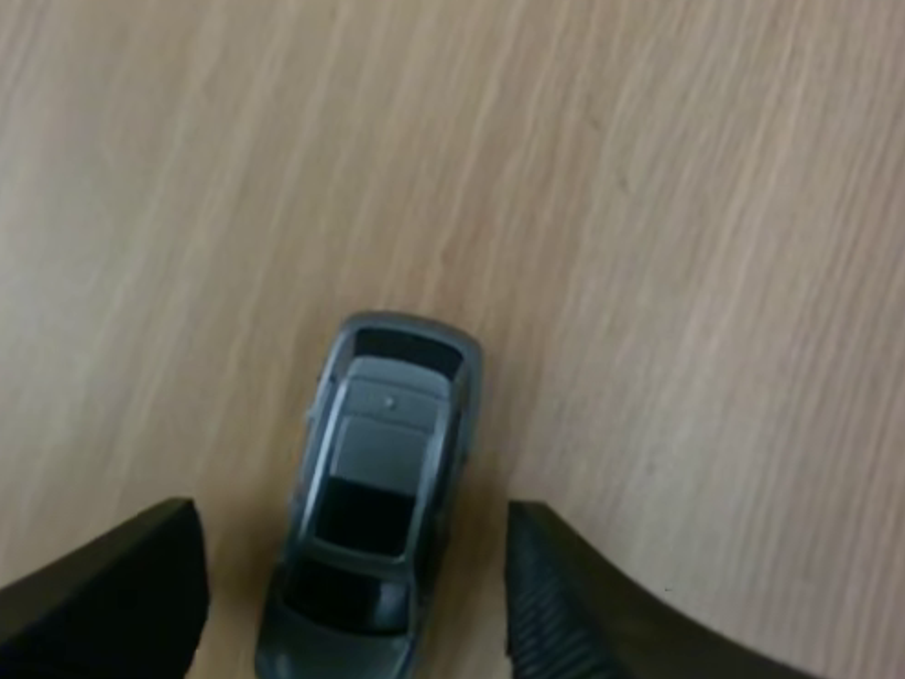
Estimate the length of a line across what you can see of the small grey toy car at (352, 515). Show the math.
True span ≈ 2.5 cm
Edges: (294, 501), (445, 539)
Span in the image = √((445 - 294)² + (539 - 501)²) = 156 px
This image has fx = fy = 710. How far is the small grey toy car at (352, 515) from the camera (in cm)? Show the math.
Distance from the camera = focal length × true span / span in the image = 710 × 2.5 / 156 = 11.4 cm
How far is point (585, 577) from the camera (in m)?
0.090
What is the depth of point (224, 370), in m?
0.127
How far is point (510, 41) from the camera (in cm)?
13.3
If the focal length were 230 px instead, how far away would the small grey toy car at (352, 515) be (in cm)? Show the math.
Distance from the camera = focal length × true span / span in the image = 230 × 2.5 / 156 = 3.7 cm
